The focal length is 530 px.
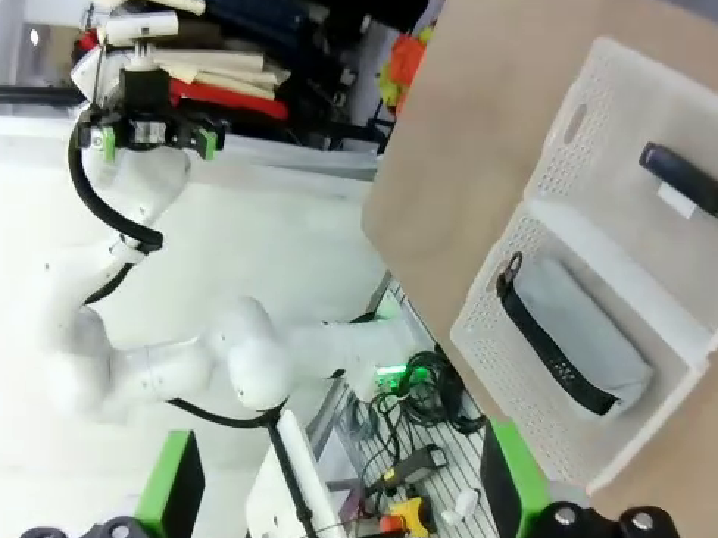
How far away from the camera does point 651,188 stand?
1.726 feet

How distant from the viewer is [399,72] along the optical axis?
2025 millimetres

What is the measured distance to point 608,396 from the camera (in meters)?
0.483

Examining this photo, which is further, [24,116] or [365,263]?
[365,263]

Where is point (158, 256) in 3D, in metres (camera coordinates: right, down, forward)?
(-0.757, -0.050, 1.920)

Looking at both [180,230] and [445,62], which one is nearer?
[445,62]

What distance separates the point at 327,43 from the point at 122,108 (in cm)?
277.5

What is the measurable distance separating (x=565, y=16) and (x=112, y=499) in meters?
2.905

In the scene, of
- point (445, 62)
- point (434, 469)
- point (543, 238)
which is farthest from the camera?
point (434, 469)

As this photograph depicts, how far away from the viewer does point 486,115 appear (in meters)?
0.770

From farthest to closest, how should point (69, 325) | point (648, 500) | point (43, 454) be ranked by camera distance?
point (43, 454), point (69, 325), point (648, 500)

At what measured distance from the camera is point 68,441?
223.9 cm

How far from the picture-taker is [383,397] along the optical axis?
3.577 ft

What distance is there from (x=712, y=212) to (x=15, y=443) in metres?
2.761

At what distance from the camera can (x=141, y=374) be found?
34.18 inches

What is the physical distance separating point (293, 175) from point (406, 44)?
69.8cm

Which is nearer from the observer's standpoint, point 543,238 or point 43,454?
point 543,238

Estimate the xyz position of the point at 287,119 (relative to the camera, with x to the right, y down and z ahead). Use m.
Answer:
(-0.325, -0.692, 2.390)

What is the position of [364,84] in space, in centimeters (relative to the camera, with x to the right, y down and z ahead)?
(3.4, -101.2, 281.2)

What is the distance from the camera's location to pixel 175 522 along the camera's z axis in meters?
0.107

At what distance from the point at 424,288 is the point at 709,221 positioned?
0.499m

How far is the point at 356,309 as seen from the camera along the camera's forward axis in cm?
251.9

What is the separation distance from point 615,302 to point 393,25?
5.715ft
